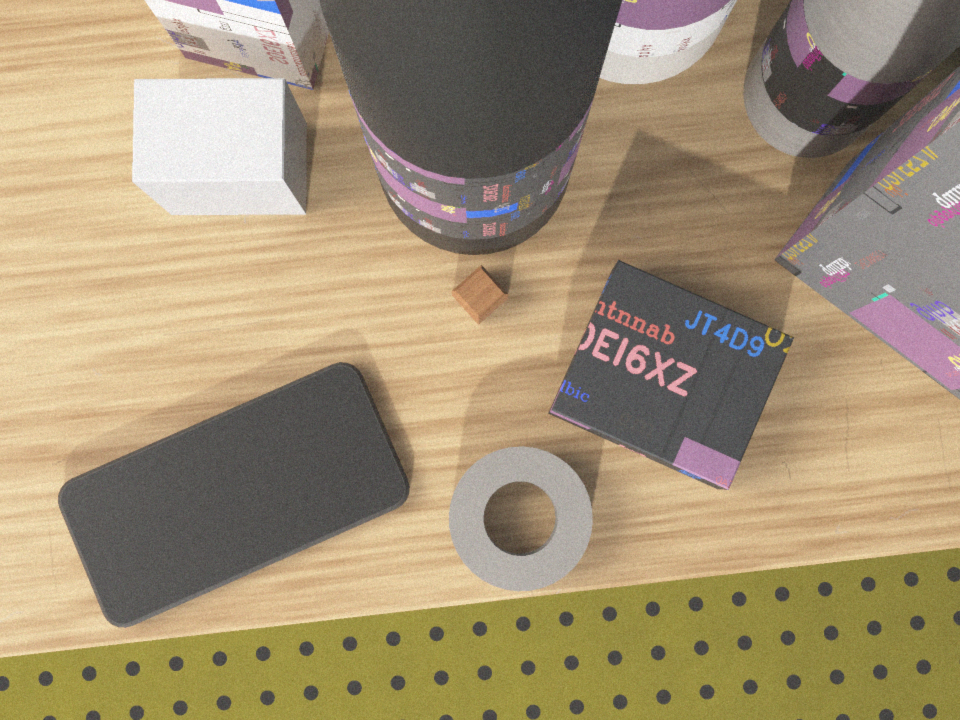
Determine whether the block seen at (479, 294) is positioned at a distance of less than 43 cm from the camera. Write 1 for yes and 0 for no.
0
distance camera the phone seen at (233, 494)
58.7 cm
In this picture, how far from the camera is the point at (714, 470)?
56.8 cm
